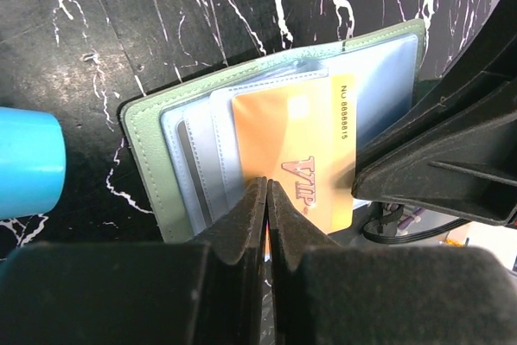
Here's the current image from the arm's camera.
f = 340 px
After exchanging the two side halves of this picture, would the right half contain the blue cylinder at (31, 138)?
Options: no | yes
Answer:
yes
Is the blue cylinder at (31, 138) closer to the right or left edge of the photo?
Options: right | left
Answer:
left
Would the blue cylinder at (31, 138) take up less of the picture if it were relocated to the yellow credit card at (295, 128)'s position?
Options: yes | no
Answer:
yes
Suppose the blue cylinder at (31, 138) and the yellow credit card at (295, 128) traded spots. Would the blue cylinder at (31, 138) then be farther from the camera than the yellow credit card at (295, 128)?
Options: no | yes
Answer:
yes
